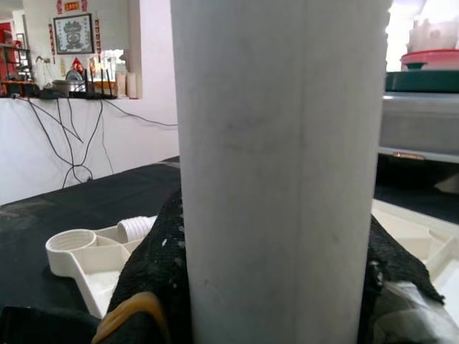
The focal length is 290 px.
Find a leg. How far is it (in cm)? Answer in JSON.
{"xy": [280, 164], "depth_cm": 5.5}
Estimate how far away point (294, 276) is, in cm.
5.5
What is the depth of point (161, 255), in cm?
6.2
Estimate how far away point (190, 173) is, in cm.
5.9
